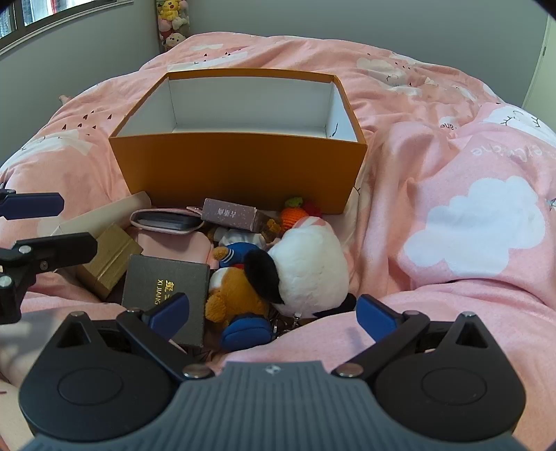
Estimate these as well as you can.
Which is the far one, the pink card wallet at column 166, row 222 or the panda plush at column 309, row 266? the pink card wallet
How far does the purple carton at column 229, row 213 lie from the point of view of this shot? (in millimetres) 256 mm
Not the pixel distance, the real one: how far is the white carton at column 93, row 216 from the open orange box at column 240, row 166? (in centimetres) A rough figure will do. 17 cm
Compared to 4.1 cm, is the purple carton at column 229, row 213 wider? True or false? false
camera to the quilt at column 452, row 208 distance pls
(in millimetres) 229 mm
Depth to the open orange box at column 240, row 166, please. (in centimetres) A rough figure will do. 28 cm
